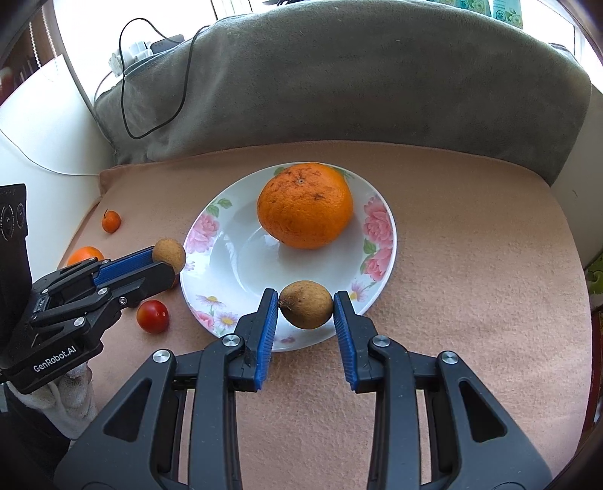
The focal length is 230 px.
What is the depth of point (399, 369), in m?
0.062
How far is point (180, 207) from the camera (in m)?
0.278
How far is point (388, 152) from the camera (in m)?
0.240
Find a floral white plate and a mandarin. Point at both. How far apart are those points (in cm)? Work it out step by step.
Floral white plate: pixel (233, 259), depth ≈ 20.2 cm
Mandarin: pixel (306, 204), depth ≈ 15.6 cm
Difference across the image ≈ 7.7 cm
Depth difference = 20.2 − 15.6 = 4.6 cm
Distance = √(difference across the image² + depth difference²) = √(7.7² + 4.6²) = 9.0 cm
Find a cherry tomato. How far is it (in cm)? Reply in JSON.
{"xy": [151, 315], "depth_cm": 16.6}
